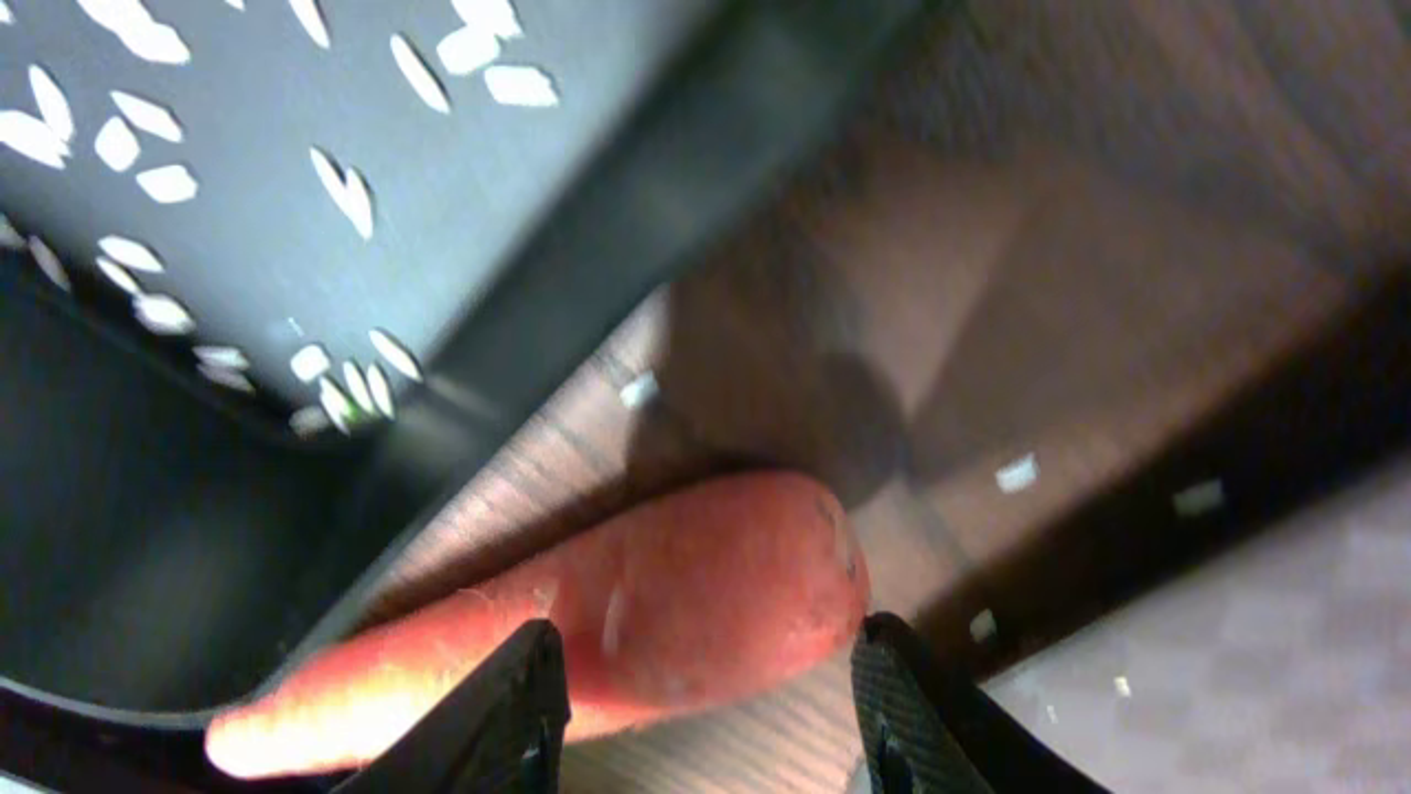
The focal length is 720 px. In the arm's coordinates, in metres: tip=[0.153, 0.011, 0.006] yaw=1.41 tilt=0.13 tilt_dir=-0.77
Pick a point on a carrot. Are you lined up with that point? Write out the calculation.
Carrot: at (702, 594)
Where the gripper would land: (703, 651)
Offset right in the picture ≈ 0.000 m
Offset up in the picture ≈ 0.006 m
Picture right, in the arm's axes = (cos(yaw), sin(yaw)) = (cos(1.41), sin(1.41)) = (0.160, 0.987)
Picture up, in the arm's axes = (-sin(yaw), cos(yaw)) = (-0.987, 0.160)
Move = offset right × picture right + offset up × picture up = 0.000 × (0.160, 0.987) + 0.006 × (-0.987, 0.160) = (-0.006, 0.001) m
New position = tip + move = (0.153, 0.011) + (-0.006, 0.001) = (0.147, 0.012) m
Distance to move = √((-0.006)² + 0.001²) = 0.006 m
Lined up (within 0.02 m)? 0.006 < 0.02, so yes
